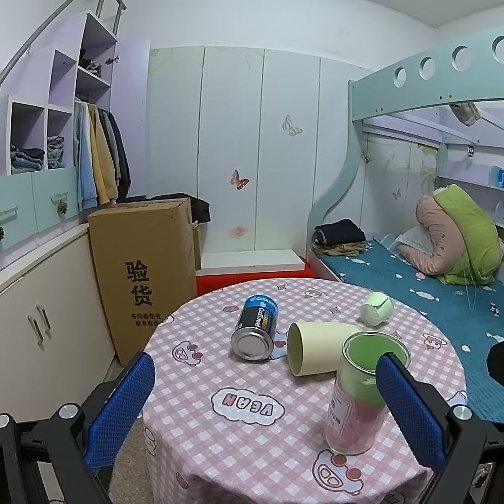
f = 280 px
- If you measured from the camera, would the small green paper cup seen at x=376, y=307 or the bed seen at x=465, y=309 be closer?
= small green paper cup
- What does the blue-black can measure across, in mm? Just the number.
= 63
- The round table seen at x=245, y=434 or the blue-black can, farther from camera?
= blue-black can
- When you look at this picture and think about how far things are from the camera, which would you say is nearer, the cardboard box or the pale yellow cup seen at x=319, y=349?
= pale yellow cup
